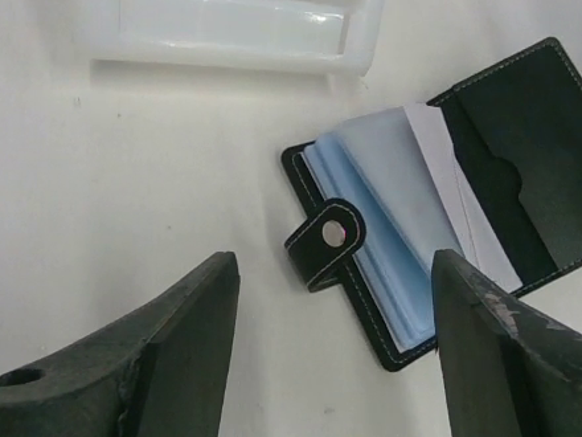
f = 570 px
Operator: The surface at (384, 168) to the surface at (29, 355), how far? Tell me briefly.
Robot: The actual distance between the surface at (384, 168) and the surface at (29, 355) is close to 14.8cm.
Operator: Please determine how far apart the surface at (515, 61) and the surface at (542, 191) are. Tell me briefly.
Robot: Measured in 3D, the distance from the surface at (515, 61) to the surface at (542, 191) is 6.5cm.
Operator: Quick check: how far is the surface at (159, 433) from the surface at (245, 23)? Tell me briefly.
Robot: The distance of the surface at (159, 433) from the surface at (245, 23) is about 17.5cm.
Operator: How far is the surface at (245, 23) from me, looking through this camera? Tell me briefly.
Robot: The surface at (245, 23) is at a depth of 22.5cm.
